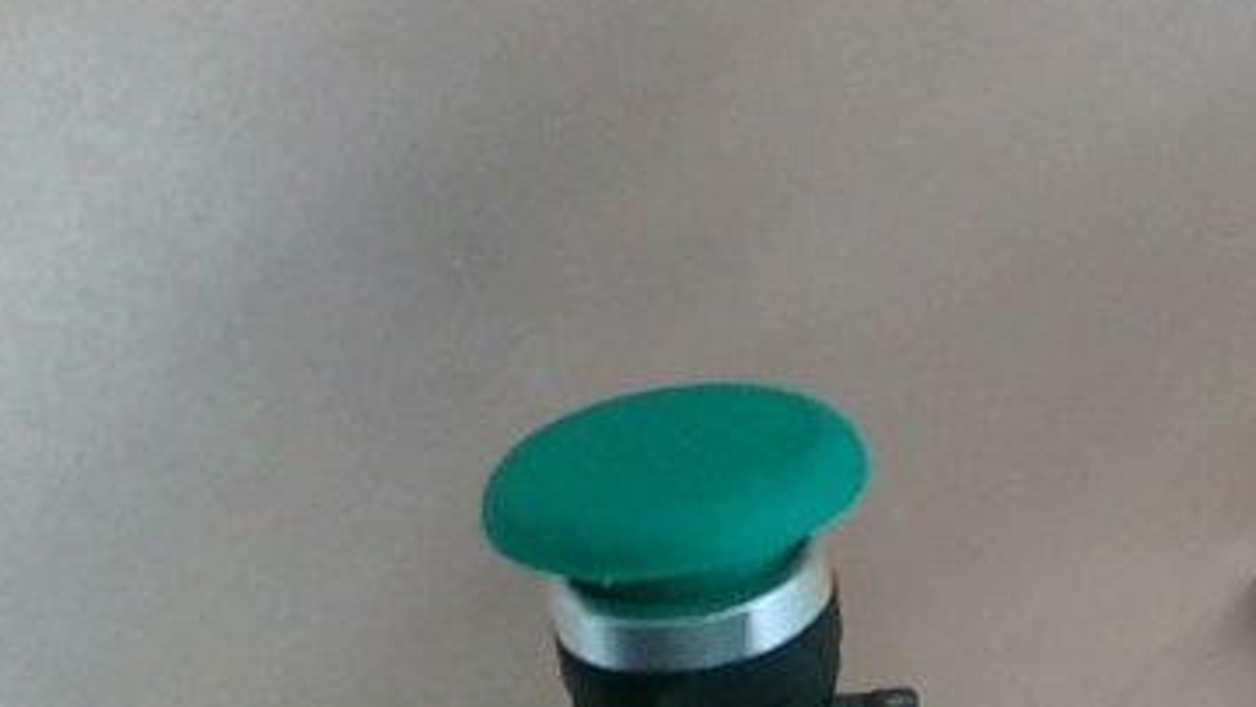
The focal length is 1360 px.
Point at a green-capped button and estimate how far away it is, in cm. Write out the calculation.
Pixel: (669, 495)
Endpoints: (484, 526), (865, 472)
Size in the image = √((865 − 484)² + (526 − 472)²) = 385 px
True size ≈ 3.9 cm
Depth = focal length × true size ÷ size in the image = 1360 × 3.9 ÷ 385 = 13.8 cm
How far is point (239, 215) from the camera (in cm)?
34.8
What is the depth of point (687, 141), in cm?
34.6
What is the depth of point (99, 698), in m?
0.417
